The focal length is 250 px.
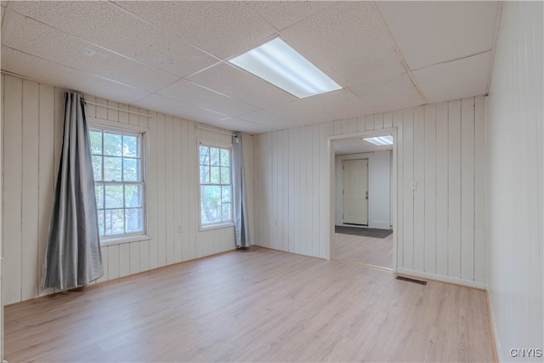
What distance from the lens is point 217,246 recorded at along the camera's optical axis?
15.9 ft

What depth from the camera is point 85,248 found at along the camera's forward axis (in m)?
3.05

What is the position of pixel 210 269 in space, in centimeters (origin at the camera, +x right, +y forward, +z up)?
(-96, 392, -137)

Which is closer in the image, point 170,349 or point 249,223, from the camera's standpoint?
point 170,349

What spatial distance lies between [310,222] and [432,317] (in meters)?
2.47

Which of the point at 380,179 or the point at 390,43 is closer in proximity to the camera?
the point at 390,43

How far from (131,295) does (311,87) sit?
129 inches

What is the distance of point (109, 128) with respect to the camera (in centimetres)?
352

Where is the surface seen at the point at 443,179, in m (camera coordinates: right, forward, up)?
(2.32, 3.41, 0.02)

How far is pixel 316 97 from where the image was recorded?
330 centimetres

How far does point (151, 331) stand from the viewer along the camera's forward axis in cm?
224

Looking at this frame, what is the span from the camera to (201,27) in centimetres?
185

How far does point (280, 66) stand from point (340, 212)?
6926 millimetres

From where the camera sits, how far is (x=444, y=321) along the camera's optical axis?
2.38 meters

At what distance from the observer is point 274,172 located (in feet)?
17.2

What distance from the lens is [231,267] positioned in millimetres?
4039

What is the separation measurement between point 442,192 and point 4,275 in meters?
5.27

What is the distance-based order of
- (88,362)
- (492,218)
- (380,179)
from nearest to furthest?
(88,362) → (492,218) → (380,179)

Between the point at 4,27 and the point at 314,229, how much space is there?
173 inches

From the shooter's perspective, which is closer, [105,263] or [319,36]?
[319,36]

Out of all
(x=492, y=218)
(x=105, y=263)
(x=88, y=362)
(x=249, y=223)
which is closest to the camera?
(x=88, y=362)

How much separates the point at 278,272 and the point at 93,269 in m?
2.43

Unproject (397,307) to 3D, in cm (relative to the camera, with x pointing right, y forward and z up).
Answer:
(133, 267, -133)
